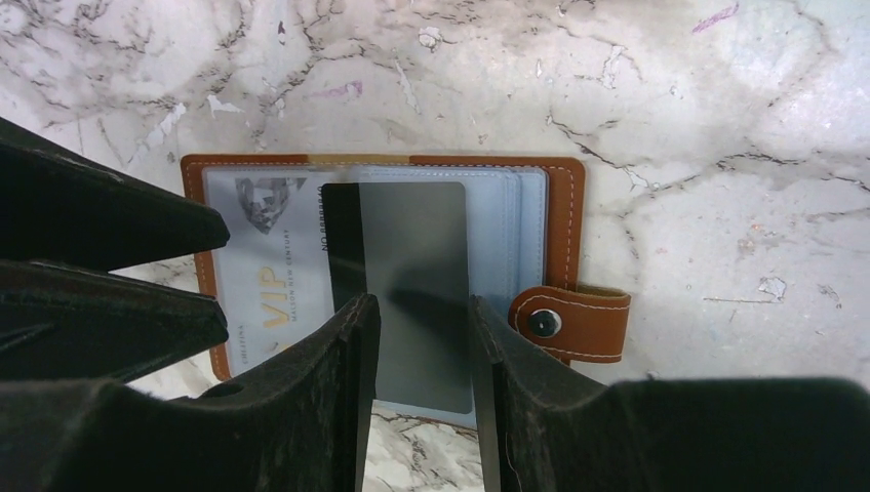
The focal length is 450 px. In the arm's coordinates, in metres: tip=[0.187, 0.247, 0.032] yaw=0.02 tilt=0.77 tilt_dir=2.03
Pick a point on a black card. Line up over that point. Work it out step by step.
Black card: pixel (397, 228)
Going straight down, the gripper lands at: (432, 297)
Gap right in the image ≈ -0.012 m
Gap up in the image ≈ 0.025 m
Image right, in the arm's axes = (cos(yaw), sin(yaw)) = (cos(0.02), sin(0.02)) = (1.000, 0.020)
Image up, in the arm's axes = (-sin(yaw), cos(yaw)) = (-0.020, 1.000)
Move = gap right * image right + gap up * image up = -0.012 * (1.000, 0.020) + 0.025 * (-0.020, 1.000) = (-0.013, 0.025) m
New position = tip + move = (0.187, 0.247) + (-0.013, 0.025) = (0.174, 0.272) m
Length of the move = sqrt((-0.013)^2 + 0.025^2) = 0.028 m
Lined up before the move (within 0.02 m)? 0.028 >= 0.02, so no
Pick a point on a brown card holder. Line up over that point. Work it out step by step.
Brown card holder: pixel (569, 315)
Going straight down, the gripper lands at: (432, 297)
Gap right in the image ≈ 0.047 m
Gap up in the image ≈ 0.003 m
Image right, in the arm's axes = (cos(yaw), sin(yaw)) = (cos(0.02), sin(0.02)) = (1.000, 0.020)
Image up, in the arm's axes = (-sin(yaw), cos(yaw)) = (-0.020, 1.000)
Move = gap right * image right + gap up * image up = 0.047 * (1.000, 0.020) + 0.003 * (-0.020, 1.000) = (0.047, 0.004) m
New position = tip + move = (0.187, 0.247) + (0.047, 0.004) = (0.234, 0.251) m
Length of the move = sqrt(0.047^2 + 0.004^2) = 0.047 m
Lined up before the move (within 0.02 m)? 0.047 >= 0.02, so no
